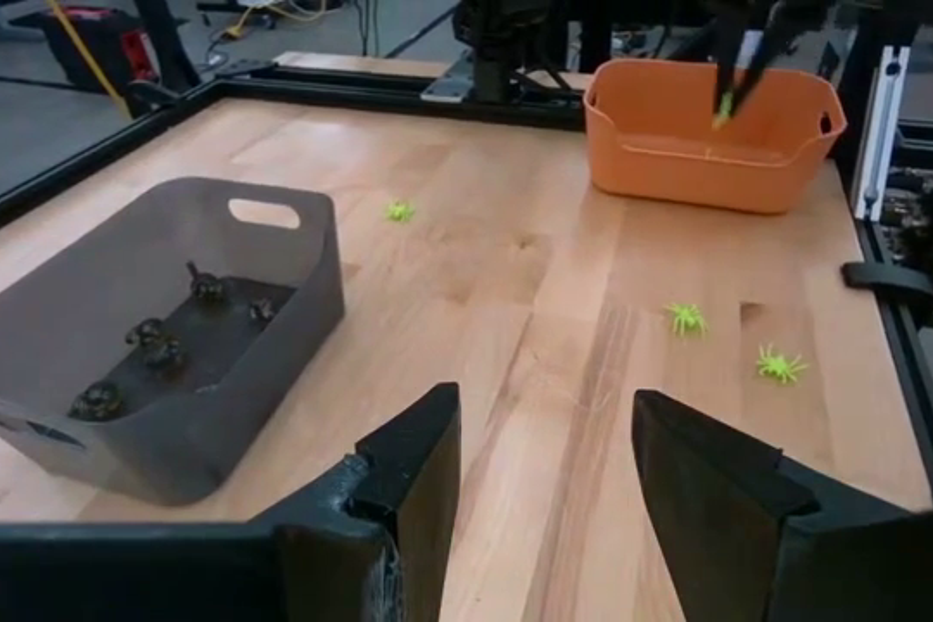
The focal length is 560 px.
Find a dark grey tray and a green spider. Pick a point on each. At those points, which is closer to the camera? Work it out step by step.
Dark grey tray: at (23, 355), depth ≈ 30.9 cm
Green spider: at (780, 368), depth ≈ 34.7 cm
Compare the depths: 30.9 < 34.7
Closer: dark grey tray
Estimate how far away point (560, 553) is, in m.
0.265
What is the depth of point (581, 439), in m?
0.315
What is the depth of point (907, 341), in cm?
36.9
